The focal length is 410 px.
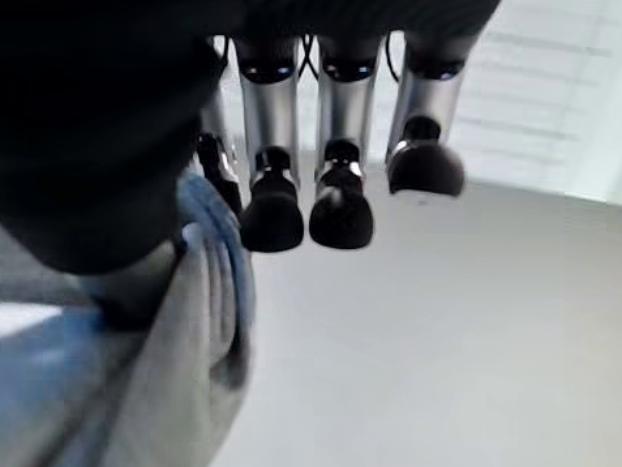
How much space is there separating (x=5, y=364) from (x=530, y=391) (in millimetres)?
739

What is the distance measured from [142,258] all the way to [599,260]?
100.7 cm

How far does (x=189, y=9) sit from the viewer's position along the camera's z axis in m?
0.062

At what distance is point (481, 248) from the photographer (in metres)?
0.888

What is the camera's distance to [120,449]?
13.7 cm

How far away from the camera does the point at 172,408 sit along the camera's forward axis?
0.150m

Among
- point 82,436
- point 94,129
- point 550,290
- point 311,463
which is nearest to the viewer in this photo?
point 94,129

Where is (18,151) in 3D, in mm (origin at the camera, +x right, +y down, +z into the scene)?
(-47, -13, 65)

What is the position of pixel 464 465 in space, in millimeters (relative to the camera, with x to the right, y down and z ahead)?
(219, 331, 601)

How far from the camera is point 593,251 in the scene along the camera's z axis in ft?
2.952

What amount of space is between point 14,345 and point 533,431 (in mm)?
711

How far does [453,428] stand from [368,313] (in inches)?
8.80

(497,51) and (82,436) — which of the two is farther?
(497,51)

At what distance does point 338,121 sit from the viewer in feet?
0.531

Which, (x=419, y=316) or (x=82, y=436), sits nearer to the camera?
(x=82, y=436)

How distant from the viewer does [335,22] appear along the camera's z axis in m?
0.089

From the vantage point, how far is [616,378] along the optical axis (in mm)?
704

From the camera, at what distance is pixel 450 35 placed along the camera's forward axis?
0.326ft

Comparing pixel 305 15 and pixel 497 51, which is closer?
pixel 305 15

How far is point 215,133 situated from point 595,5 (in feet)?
3.097

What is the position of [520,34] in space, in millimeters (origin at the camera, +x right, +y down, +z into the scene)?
(424, -403, 855)

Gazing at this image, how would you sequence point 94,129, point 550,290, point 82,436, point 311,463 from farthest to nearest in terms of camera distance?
point 550,290 → point 311,463 → point 82,436 → point 94,129

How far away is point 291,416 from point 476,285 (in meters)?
0.440
